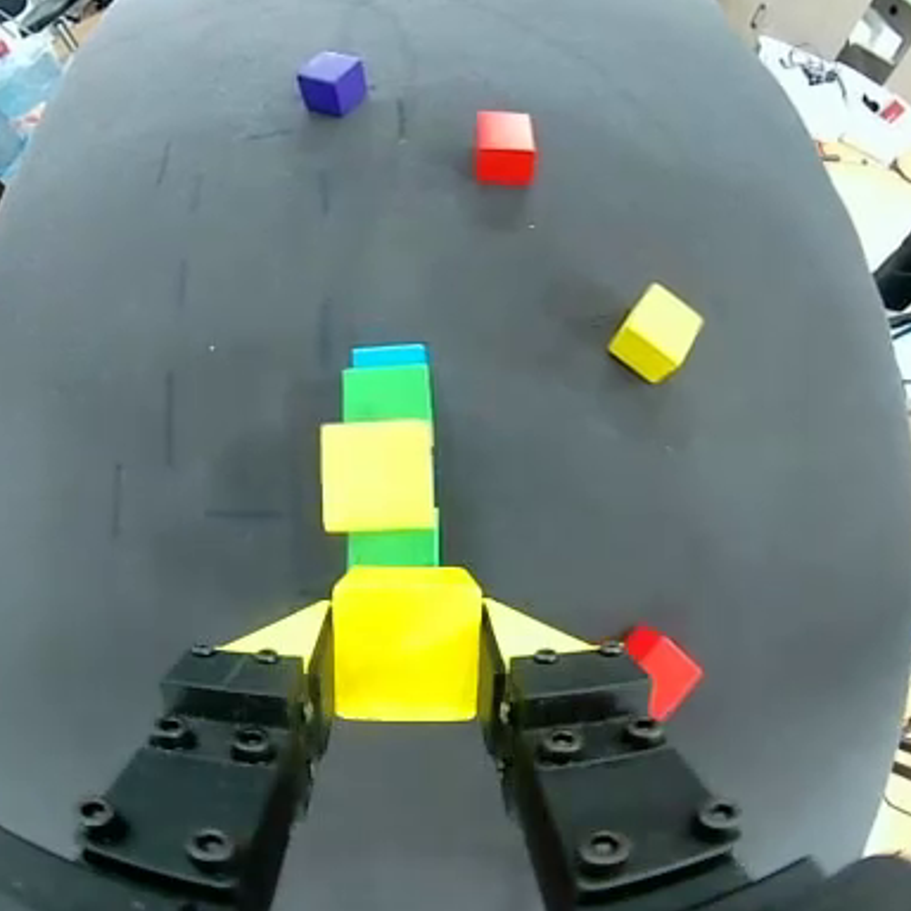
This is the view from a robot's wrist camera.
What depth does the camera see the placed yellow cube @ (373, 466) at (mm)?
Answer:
Roughly 139 mm.
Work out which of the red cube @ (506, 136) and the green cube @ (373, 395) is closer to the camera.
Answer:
The green cube.
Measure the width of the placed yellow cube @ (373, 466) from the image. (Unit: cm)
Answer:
Roughly 3.1 cm.
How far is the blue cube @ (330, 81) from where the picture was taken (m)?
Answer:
Roughly 0.248 m.
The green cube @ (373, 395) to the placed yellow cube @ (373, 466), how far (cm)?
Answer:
Roughly 4.0 cm.
